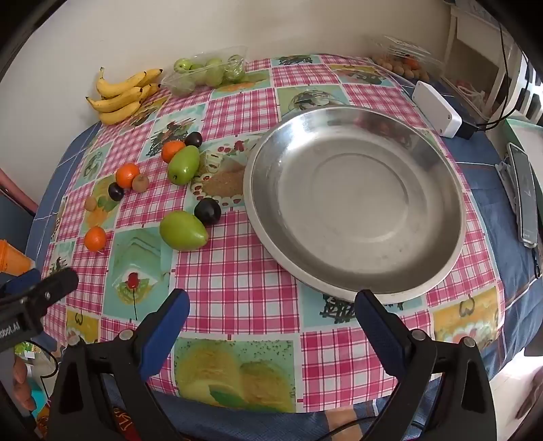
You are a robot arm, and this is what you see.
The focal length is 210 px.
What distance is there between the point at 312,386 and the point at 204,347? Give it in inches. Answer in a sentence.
I'd say 3.9 inches.
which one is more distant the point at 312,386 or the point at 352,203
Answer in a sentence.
I think the point at 352,203.
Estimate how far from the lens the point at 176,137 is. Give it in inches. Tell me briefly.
Depth: 11.3 inches.
